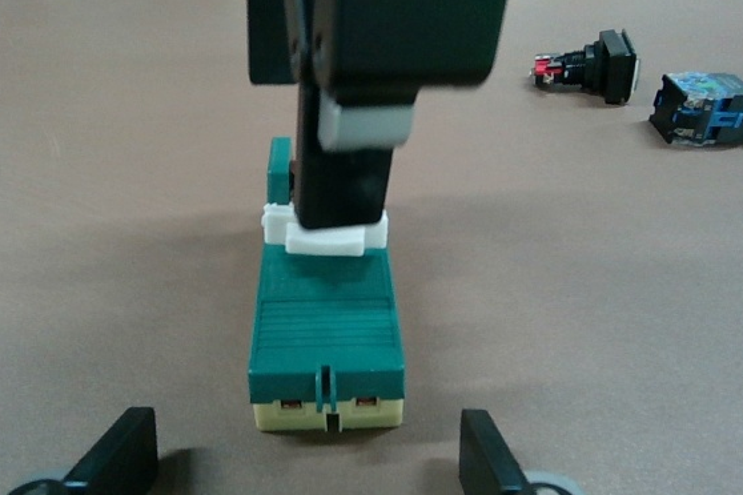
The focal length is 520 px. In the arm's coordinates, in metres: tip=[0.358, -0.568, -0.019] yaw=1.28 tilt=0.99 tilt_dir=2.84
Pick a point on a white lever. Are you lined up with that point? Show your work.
White lever: at (333, 234)
Spot straight below the gripper: (308, 440)
Error right in the image: about 0.009 m
Error up in the image: about 0.028 m
Image right, in the arm's axes = (cos(yaw), sin(yaw)) = (cos(1.28), sin(1.28)) = (0.287, 0.958)
Image up, in the arm's axes = (-sin(yaw), cos(yaw)) = (-0.958, 0.287)
Move = error right * image right + error up * image up = 0.009 * (0.287, 0.958) + 0.028 * (-0.958, 0.287) = (-0.024, 0.017) m
Target = tip + move = (0.358, -0.568) + (-0.024, 0.017) = (0.334, -0.551) m
Distance to move = sqrt((-0.024)^2 + 0.017^2) = 0.029 m
Lined up (within 0.02 m)? 0.029 >= 0.02, so no
